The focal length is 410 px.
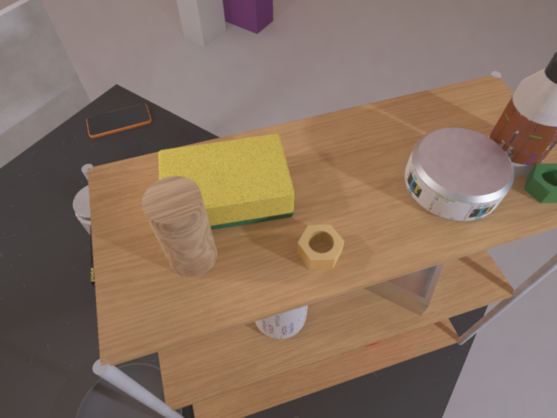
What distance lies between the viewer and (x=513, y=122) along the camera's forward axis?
35.1 cm

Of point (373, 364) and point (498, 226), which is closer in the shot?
point (498, 226)

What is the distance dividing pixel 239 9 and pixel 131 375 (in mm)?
2099

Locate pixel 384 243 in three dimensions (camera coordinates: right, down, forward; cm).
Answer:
(8.9, 2.9, 34.3)

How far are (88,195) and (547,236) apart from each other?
1.59 meters

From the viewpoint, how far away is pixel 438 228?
351mm

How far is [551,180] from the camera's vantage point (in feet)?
1.23

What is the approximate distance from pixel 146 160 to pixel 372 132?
22.6 cm

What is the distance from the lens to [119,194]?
0.37 metres

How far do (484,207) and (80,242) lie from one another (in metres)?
0.74

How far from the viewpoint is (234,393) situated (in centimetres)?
65.0

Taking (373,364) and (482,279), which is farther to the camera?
(373,364)

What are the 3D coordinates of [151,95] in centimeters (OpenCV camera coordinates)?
(-62.8, -55.9, 202.0)

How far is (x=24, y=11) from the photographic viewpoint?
101.4 cm

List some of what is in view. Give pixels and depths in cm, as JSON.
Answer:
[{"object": "cylinder", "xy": [181, 224], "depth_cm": 26.5}, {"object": "can", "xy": [458, 173], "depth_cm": 34.0}, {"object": "sponge", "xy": [236, 178], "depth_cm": 33.8}, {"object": "phone", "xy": [118, 120], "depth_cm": 100.0}]

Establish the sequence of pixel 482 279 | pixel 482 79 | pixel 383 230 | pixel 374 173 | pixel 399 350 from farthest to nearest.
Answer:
pixel 399 350 > pixel 482 279 > pixel 482 79 > pixel 374 173 > pixel 383 230

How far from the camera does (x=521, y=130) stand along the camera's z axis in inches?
13.69

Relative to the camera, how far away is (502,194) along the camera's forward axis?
1.088 feet
